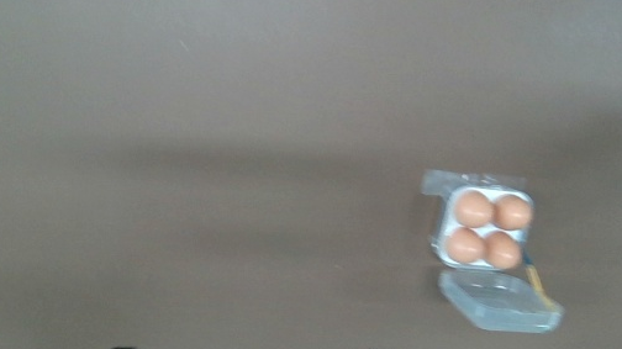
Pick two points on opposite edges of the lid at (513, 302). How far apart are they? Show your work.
True size ≈ 12.2 cm
Edges: (446, 297), (561, 306)
Apparent size = √((561 - 446)² + (306 - 297)²) = 115 px
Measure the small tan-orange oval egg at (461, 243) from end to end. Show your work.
True size ≈ 4.5 cm
Edges: (451, 234), (478, 260)
Apparent size = √((478 - 451)² + (260 - 234)²) = 37 px
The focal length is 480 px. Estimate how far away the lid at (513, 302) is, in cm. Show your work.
Distance = focal length × true size / apparent size = 480 × 12.2 / 115 = 50.9 cm
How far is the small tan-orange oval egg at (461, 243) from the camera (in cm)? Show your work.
Distance = focal length × true size / apparent size = 480 × 4.5 / 37 = 58.4 cm
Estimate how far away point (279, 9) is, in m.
0.490
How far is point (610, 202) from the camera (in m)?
0.607
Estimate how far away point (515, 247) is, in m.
0.550
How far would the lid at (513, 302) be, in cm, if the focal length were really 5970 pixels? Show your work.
Distance = focal length × true size / apparent size = 5970 × 12.2 / 115 = 633.3 cm
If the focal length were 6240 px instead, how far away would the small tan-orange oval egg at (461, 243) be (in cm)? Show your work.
Distance = focal length × true size / apparent size = 6240 × 4.5 / 37 = 758.9 cm
